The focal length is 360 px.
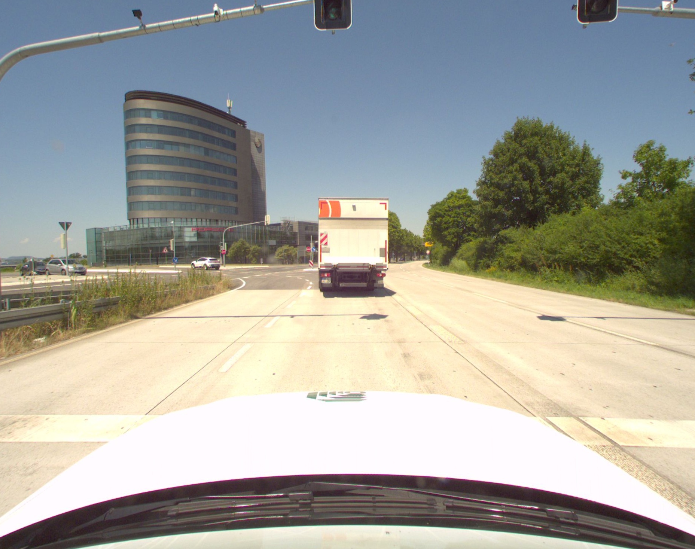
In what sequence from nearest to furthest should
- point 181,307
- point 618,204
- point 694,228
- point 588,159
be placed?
point 181,307 < point 694,228 < point 618,204 < point 588,159

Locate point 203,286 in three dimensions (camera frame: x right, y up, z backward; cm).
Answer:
(-586, -49, -1452)

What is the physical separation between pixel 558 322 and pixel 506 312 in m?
1.64

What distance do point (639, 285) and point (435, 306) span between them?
10654 millimetres

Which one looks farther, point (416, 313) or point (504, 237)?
point (504, 237)

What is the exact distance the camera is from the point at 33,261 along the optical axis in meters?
28.7

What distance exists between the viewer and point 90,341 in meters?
6.62

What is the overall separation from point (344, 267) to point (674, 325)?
342 inches

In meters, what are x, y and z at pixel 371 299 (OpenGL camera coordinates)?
(0.81, -0.84, -12.81)

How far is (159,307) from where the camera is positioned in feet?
34.4

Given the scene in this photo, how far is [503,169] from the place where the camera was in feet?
104

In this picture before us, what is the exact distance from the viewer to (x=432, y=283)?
69.0 ft

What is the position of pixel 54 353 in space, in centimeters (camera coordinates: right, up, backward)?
(-478, -126, -578)

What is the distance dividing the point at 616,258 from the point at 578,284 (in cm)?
193

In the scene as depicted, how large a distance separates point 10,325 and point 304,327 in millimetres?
5231

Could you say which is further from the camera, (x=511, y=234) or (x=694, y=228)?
(x=511, y=234)

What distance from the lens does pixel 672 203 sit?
57.9 ft

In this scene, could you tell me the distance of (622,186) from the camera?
65.7 feet

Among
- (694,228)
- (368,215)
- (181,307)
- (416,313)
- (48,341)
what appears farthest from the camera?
(694,228)

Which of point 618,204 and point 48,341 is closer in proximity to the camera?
point 48,341

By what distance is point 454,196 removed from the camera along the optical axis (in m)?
55.1

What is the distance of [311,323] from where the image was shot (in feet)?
27.2

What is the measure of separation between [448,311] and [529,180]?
25.3m
